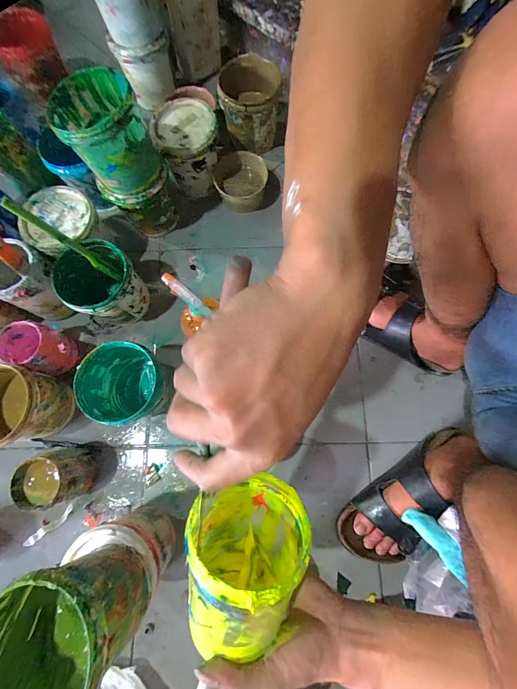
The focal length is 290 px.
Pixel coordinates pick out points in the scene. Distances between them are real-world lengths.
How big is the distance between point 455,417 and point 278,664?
0.464m

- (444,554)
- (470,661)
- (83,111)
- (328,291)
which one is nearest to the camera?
(328,291)

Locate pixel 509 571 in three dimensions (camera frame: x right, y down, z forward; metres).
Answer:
(0.150, 0.136, 0.174)

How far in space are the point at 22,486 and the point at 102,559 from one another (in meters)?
0.202

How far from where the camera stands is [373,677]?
0.246 m

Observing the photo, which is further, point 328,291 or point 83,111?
point 83,111

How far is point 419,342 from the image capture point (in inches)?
19.39

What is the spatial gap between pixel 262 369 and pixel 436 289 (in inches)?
8.64

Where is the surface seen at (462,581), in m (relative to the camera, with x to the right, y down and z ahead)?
(0.247, 0.287, 0.351)

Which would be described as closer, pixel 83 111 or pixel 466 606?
pixel 466 606

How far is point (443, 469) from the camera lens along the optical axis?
0.412 meters

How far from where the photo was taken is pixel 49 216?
1.670 feet

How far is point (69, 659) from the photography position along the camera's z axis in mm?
310

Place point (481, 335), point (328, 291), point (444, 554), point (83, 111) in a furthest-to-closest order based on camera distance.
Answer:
1. point (83, 111)
2. point (444, 554)
3. point (481, 335)
4. point (328, 291)

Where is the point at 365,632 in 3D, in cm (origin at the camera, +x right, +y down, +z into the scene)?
(9.8, 26.4, 26.6)

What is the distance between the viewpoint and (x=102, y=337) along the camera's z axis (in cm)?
59.9

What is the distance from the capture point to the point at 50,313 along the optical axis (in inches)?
21.16

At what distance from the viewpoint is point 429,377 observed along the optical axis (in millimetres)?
547

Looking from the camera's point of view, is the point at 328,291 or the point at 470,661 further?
the point at 470,661

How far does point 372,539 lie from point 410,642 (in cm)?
20.9

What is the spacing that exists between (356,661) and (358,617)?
0.099ft

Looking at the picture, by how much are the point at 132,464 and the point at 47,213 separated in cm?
47.1

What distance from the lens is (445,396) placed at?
1.771ft
